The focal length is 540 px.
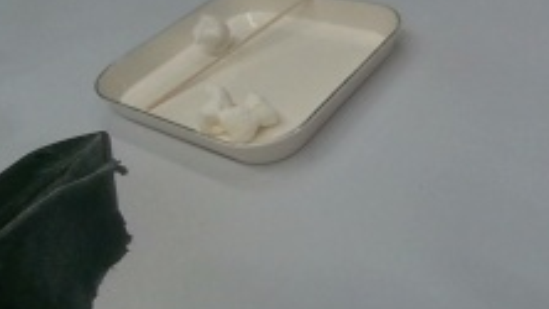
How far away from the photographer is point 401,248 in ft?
0.703

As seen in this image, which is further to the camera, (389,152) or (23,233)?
(389,152)

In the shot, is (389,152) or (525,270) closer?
(525,270)

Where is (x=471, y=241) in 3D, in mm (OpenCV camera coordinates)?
(78, 34, 209)

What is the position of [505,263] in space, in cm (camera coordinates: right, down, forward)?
(8.8, 4.1, 19.8)

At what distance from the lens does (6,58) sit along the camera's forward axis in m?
0.427

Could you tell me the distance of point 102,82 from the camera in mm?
333

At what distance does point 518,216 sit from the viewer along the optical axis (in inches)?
8.37

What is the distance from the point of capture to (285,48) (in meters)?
0.350

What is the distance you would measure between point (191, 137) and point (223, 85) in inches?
2.48

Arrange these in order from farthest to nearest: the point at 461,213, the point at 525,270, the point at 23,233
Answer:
1. the point at 461,213
2. the point at 525,270
3. the point at 23,233

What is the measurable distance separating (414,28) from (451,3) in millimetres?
40

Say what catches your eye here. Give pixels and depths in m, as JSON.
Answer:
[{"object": "stick", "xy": [231, 50], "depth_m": 0.362}, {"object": "tray", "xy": [246, 152], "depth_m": 0.260}]

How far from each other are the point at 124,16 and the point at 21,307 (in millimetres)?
413

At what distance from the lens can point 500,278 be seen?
0.194 metres

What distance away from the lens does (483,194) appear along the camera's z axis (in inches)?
8.87

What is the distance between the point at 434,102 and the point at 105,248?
0.226 meters

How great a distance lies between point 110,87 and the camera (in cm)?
33.6
